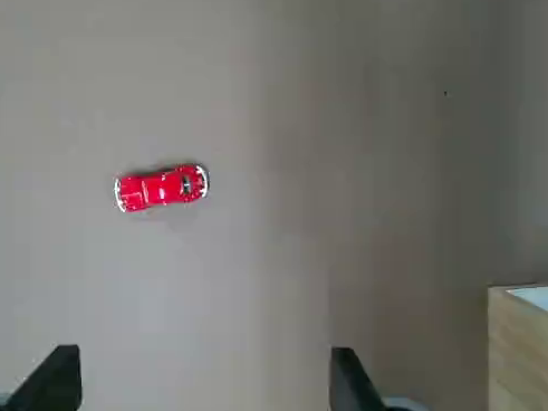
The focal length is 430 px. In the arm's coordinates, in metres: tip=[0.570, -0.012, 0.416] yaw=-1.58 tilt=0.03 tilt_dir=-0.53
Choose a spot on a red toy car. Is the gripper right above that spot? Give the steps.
Red toy car: pixel (182, 184)
Where the gripper would land: (225, 219)
Offset right in the image ≈ -0.051 m
Offset up in the image ≈ 0.048 m
Image right, in the arm's axes = (cos(yaw), sin(yaw)) = (cos(-1.58), sin(-1.58)) = (-0.009, -1.000)
Image up, in the arm's axes = (-sin(yaw), cos(yaw)) = (1.000, -0.009)
Move = offset right · image right + offset up · image up = -0.051 · (-0.009, -1.000) + 0.048 · (1.000, -0.009) = (0.048, 0.051) m
Target = tip + move = (0.570, -0.012) + (0.048, 0.051) = (0.618, 0.039) m
Distance to move = √(0.048² + 0.051²) = 0.070 m
Lined up (within 0.02 m)? 0.070 ≥ 0.02, so no
